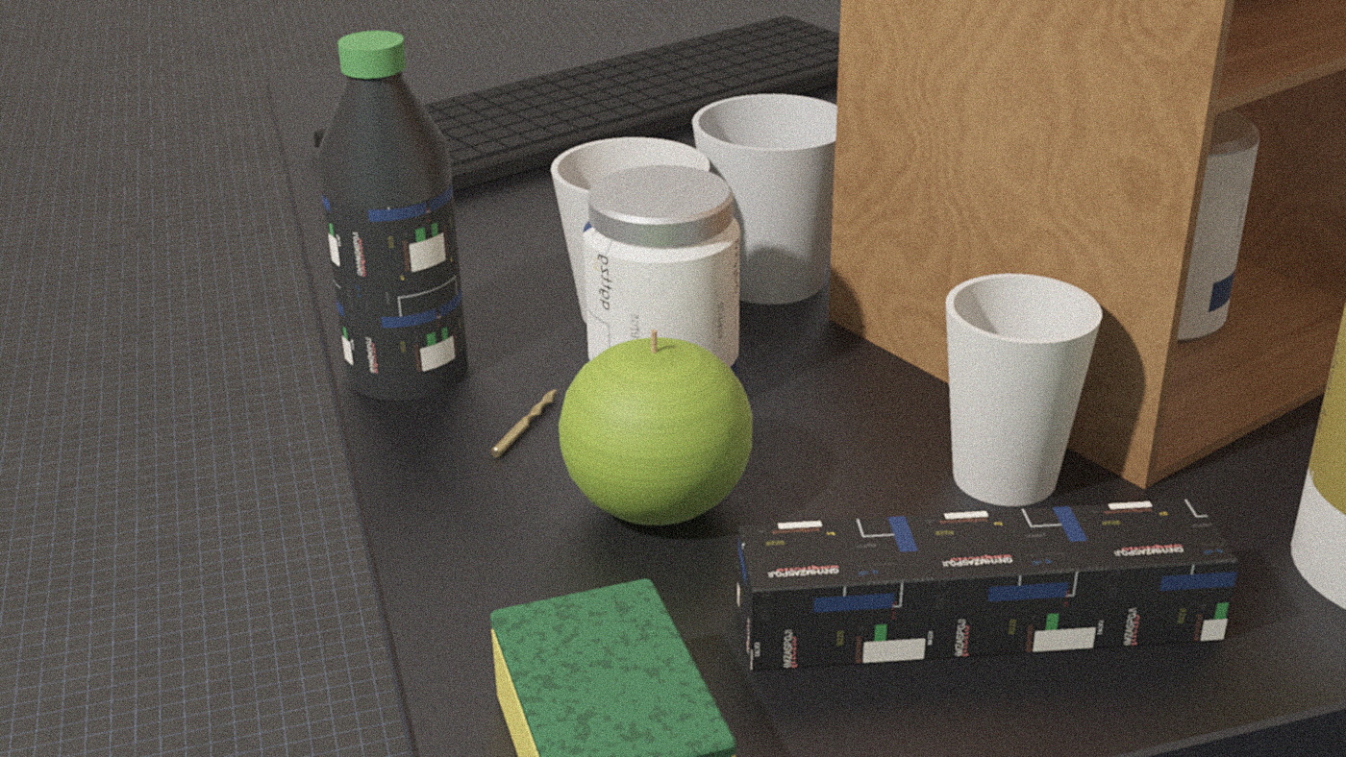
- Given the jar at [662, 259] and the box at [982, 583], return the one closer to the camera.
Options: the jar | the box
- the box
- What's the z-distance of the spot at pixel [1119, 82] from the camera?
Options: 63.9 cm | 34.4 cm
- 63.9 cm
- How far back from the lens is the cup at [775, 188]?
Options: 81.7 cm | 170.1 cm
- 81.7 cm
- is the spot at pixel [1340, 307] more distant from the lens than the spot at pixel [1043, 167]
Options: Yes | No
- Yes
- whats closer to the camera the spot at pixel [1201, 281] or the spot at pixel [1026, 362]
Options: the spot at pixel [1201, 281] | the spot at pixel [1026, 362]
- the spot at pixel [1026, 362]
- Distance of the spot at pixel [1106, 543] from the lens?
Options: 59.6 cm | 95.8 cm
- 59.6 cm
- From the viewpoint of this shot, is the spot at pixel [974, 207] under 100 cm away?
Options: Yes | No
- Yes
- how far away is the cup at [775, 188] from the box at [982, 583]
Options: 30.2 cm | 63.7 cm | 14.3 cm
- 30.2 cm
